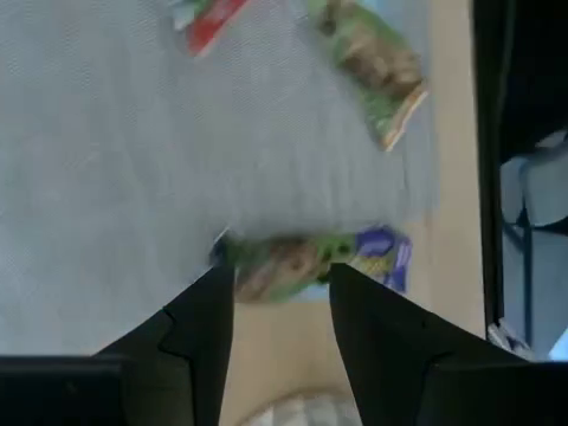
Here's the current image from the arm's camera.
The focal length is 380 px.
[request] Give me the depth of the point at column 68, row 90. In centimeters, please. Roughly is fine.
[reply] Looks like 13 cm.
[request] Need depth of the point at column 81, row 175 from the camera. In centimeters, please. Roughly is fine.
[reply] The depth is 13 cm.
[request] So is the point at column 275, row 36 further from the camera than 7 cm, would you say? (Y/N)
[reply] Y
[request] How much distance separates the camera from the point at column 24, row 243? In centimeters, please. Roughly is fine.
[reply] About 13 cm from the camera.
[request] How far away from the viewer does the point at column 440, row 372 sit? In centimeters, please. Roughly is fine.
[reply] I'd estimate 6 cm.
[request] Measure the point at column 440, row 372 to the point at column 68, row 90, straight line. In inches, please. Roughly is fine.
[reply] approx 5 in
